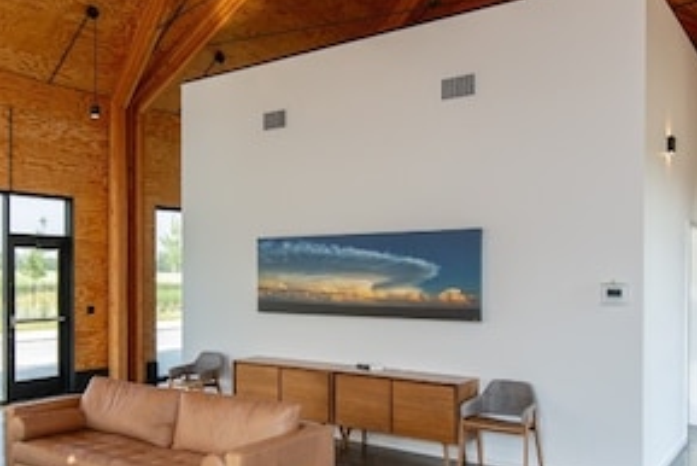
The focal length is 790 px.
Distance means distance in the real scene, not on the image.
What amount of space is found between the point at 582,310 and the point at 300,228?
286cm

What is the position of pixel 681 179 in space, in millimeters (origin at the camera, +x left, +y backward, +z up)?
(-3046, -8109, 474)

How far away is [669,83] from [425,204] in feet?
7.49

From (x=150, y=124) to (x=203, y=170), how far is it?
97.4 inches

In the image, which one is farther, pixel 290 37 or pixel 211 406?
pixel 290 37

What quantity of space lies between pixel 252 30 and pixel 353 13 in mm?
1446

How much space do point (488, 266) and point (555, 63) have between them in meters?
1.75

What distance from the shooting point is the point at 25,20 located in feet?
28.2

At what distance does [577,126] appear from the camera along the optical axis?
6.82 meters

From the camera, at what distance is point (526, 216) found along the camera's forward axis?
7.01 meters

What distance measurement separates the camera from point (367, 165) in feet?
25.7

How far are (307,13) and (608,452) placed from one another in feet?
22.8

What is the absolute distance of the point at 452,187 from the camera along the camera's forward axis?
7.37 m

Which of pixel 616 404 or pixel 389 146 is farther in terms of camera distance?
pixel 389 146

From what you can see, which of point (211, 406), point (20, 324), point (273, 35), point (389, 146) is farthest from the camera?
point (273, 35)

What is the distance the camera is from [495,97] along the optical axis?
720 centimetres

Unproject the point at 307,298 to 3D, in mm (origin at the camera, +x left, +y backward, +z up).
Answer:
(441, -8056, -670)

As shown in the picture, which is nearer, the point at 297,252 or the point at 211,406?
the point at 211,406

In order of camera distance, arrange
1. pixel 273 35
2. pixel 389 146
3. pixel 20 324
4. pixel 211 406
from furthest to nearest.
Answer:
pixel 273 35, pixel 20 324, pixel 389 146, pixel 211 406

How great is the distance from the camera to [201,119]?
29.8 ft

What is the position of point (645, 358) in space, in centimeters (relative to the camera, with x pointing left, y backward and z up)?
(-222, -650, -98)

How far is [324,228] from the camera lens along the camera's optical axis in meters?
8.05

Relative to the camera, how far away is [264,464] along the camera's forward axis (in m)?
4.52
